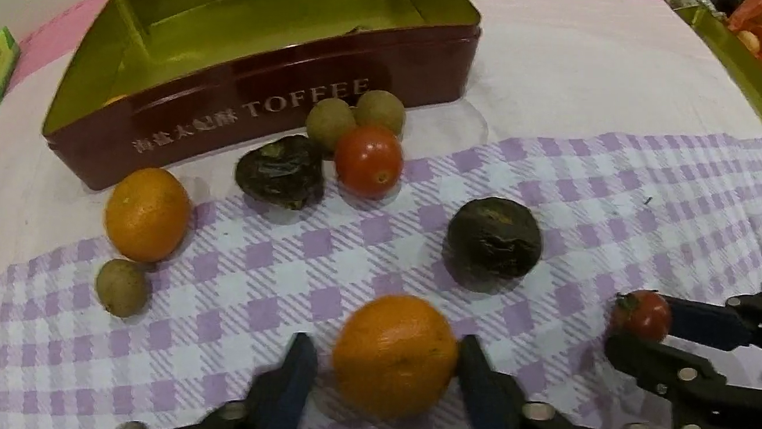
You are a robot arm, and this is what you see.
Tell me how wide the orange at <393, 360> is. [centimeters]

3.8 cm

